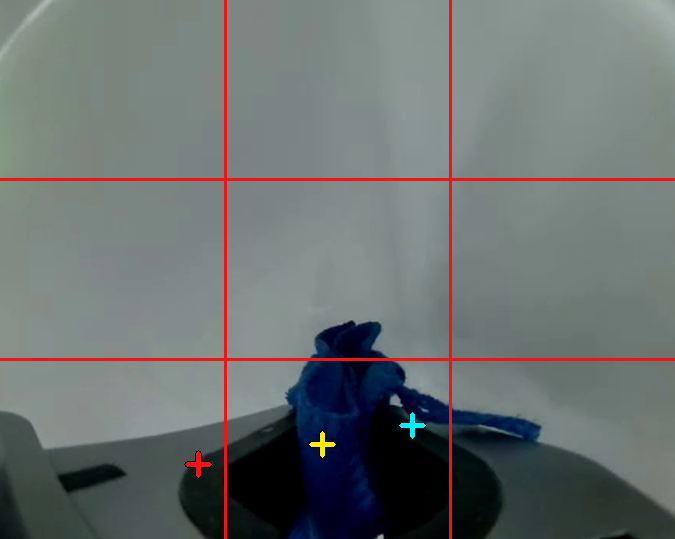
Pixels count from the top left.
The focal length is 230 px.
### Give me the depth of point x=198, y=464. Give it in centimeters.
Approximately 3.7 centimeters

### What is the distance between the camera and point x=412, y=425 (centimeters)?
Approximately 5.7 centimeters

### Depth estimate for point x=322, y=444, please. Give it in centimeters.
Approximately 5.8 centimeters

